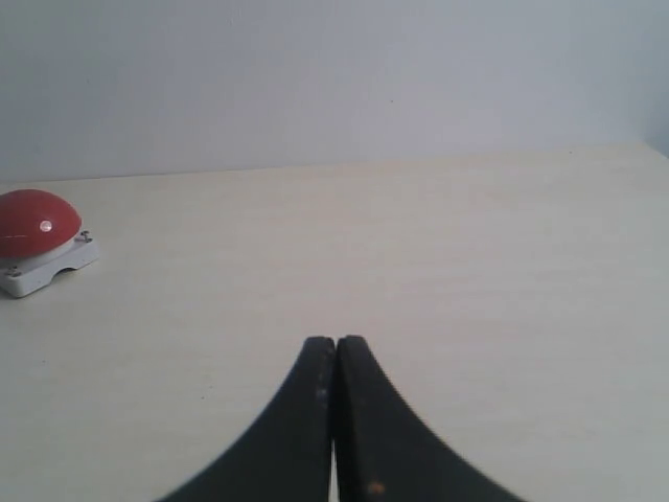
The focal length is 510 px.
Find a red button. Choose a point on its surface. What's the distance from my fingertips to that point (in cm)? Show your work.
Where the fingertips would meet: pixel (330, 367), depth ≈ 12.0 cm
Red button: pixel (37, 224), depth ≈ 46.5 cm
Forward = object depth − fingertip depth = 46.5 − 12.0 = 34.5 cm
Right of the fingertips ≈ -26.4 cm
Down from the fingertips ≈ -3.8 cm
Total distance = √(forward² + right² + down²) = √(34.5² + (-26.4)² + (-3.8)²) = 43.6 cm
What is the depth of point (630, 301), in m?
0.429
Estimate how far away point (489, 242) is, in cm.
51.4
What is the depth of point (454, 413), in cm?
34.1
